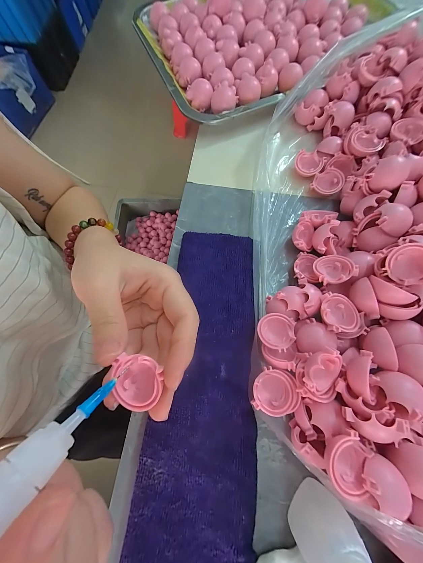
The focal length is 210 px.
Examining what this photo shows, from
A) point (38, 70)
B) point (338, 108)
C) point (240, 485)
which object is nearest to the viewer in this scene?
point (240, 485)

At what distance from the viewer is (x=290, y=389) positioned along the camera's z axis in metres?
0.150

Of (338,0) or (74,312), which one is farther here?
(338,0)

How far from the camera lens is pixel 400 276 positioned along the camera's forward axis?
0.498ft

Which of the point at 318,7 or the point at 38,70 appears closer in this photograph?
the point at 318,7

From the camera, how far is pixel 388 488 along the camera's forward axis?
0.116 m

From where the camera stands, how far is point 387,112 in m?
0.208

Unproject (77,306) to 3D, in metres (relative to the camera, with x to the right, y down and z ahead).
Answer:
(-0.155, 0.029, 0.239)

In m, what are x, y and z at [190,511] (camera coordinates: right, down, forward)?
(-0.015, 0.157, 0.142)

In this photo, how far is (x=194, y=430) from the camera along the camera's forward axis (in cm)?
15.4

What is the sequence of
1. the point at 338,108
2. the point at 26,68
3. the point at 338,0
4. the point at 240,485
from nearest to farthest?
the point at 240,485
the point at 338,108
the point at 338,0
the point at 26,68

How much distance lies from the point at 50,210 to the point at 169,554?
0.343 metres

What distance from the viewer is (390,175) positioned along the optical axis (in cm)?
17.5

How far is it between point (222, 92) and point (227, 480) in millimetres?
374

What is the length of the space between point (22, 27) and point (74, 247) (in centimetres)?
171.4

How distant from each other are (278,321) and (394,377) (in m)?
0.080

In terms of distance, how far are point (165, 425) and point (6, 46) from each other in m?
1.875

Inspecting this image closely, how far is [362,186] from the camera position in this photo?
188mm

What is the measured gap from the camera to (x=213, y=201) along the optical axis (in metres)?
0.227

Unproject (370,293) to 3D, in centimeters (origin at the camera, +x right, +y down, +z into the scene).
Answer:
(12.0, 0.9, 15.6)

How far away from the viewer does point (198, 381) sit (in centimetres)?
16.5

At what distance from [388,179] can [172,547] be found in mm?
318

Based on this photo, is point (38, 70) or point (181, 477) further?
point (38, 70)
